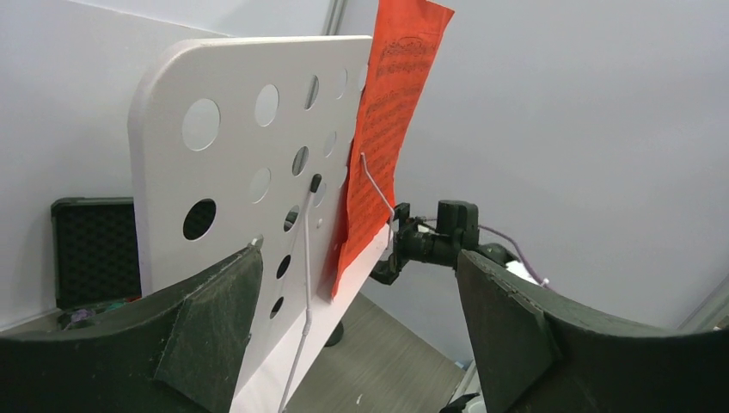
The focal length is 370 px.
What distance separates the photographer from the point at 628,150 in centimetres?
72.7

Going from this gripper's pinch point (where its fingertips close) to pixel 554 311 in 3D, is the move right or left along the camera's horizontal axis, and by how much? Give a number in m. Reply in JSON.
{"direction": "right", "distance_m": 0.044}

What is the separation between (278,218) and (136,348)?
16.7cm

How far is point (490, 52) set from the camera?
81.9 cm

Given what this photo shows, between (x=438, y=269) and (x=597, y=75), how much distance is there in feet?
1.86

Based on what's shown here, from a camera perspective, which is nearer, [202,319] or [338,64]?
[202,319]

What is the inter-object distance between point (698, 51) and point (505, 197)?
0.42m

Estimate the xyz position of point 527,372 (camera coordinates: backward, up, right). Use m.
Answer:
(-0.085, -0.038, 0.037)

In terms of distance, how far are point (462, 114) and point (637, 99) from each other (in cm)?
33.8

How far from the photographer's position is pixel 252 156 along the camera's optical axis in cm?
17.6

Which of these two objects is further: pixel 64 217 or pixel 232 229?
pixel 64 217

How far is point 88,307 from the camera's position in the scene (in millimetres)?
712

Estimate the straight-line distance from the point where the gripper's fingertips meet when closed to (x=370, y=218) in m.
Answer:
0.31

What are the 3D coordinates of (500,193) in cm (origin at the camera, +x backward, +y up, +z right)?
(-86.7, 3.3, 31.9)

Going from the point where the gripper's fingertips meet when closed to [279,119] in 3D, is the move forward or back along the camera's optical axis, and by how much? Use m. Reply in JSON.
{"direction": "forward", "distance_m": 0.038}

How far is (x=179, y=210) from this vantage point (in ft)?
0.47

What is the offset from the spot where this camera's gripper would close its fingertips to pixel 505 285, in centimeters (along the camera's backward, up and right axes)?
(5.1, -0.2, 4.1)

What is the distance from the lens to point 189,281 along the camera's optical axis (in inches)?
4.04

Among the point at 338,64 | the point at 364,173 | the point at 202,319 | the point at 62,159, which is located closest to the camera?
the point at 202,319

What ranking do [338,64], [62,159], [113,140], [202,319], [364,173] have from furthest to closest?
[113,140], [62,159], [364,173], [338,64], [202,319]

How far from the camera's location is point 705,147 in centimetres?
67.1

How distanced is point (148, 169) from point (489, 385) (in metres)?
0.13

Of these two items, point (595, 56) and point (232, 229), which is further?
point (595, 56)

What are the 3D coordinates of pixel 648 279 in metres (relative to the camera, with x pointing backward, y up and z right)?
(-0.753, -0.147, 0.582)

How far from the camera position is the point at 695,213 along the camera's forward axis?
0.69 m

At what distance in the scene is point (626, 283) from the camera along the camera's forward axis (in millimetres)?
774

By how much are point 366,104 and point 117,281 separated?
0.72 meters
